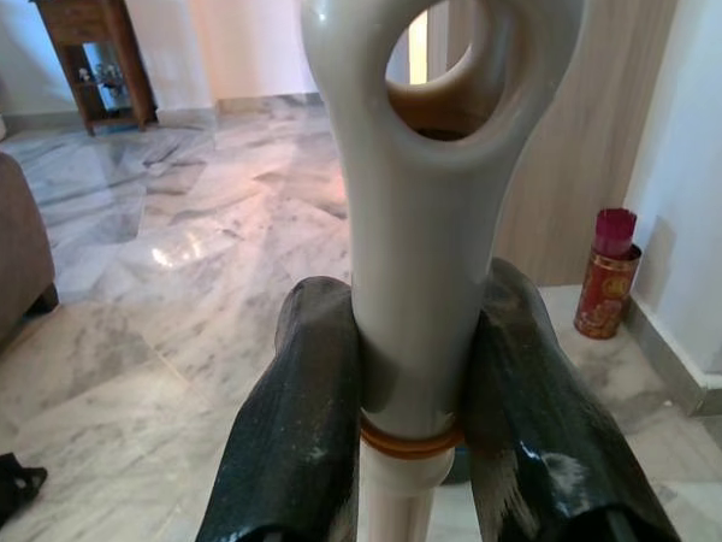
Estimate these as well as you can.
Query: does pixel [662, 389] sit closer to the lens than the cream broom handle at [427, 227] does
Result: nope
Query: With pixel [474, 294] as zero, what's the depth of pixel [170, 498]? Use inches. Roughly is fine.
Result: ~34 inches
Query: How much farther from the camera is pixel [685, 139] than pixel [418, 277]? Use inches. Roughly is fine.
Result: ~36 inches
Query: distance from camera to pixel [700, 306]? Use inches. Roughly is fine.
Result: ~38 inches
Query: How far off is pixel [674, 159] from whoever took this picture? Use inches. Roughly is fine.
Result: ~40 inches
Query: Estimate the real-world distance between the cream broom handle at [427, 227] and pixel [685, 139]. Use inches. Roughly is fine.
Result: ~45 inches
